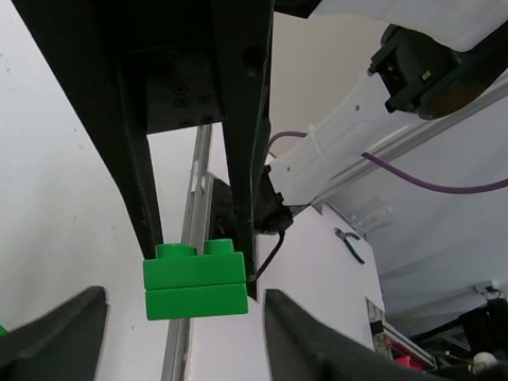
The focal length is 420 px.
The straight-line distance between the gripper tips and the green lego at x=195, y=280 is 2cm.
